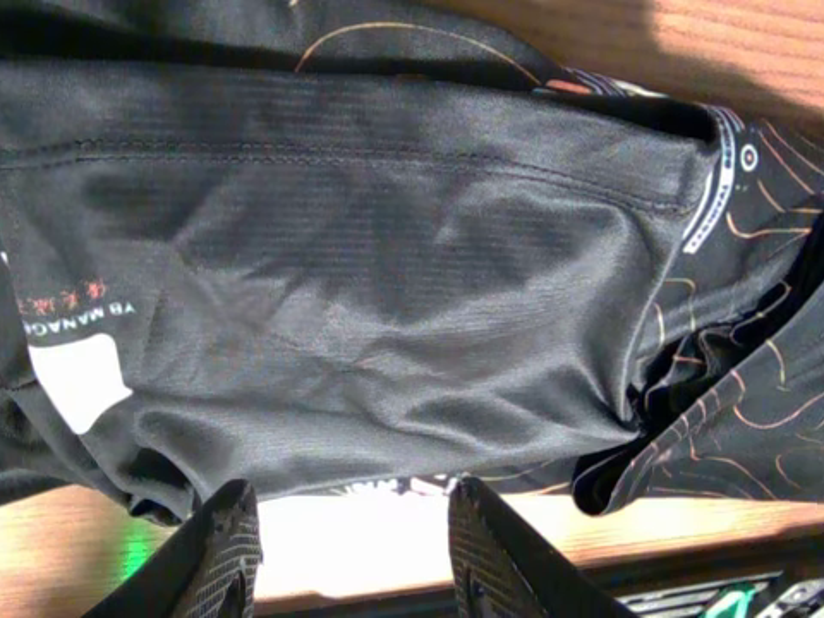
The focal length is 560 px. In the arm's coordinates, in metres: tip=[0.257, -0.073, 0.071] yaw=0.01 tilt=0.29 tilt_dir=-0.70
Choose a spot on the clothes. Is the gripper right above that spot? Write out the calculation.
Clothes: at (351, 294)
Spot straight below the gripper: (291, 265)
Offset right in the image: about 0.017 m
Offset up in the image: about -0.010 m
Image right, in the arm's axes = (cos(yaw), sin(yaw)) = (cos(0.01), sin(0.01)) = (1.000, 0.010)
Image up, in the arm's axes = (-sin(yaw), cos(yaw)) = (-0.010, 1.000)
Move = offset right * image right + offset up * image up = 0.017 * (1.000, 0.010) + (-0.010) * (-0.010, 1.000) = (0.017, -0.010) m
New position = tip + move = (0.257, -0.073) + (0.017, -0.010) = (0.274, -0.083) m
Distance to move = sqrt(0.017^2 + (-0.010)^2) = 0.01972 m
Lined up (within 0.02 m)? 0.01972 < 0.02, so yes
